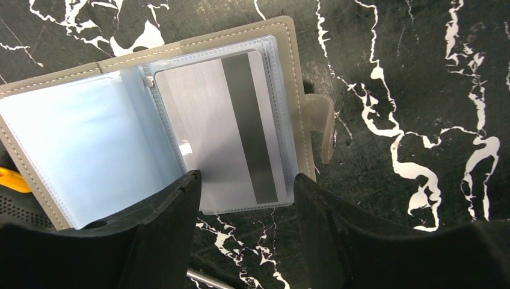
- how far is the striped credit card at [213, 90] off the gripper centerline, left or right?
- 0.016 m to the left
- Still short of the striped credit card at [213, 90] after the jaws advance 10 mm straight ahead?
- yes
